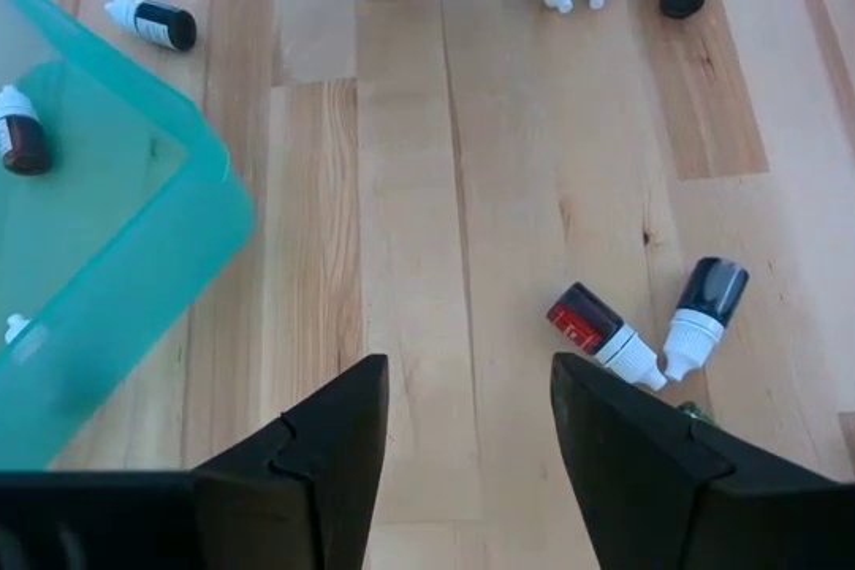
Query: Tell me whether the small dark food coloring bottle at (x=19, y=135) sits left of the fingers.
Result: yes
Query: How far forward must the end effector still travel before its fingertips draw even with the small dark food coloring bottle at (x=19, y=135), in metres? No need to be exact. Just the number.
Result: 0.15
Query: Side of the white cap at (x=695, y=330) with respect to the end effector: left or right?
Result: right
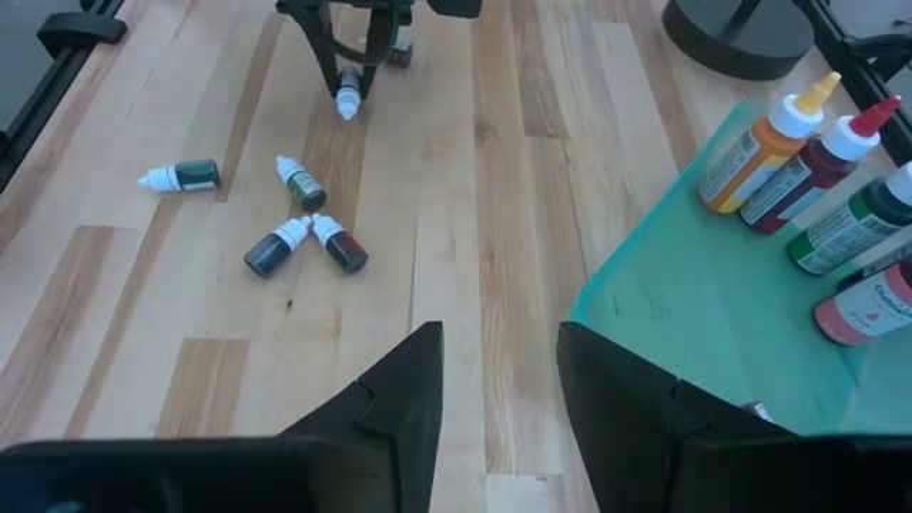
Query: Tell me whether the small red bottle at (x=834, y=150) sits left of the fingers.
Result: no
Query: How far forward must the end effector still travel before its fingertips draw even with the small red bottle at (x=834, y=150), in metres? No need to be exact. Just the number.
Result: 0.21
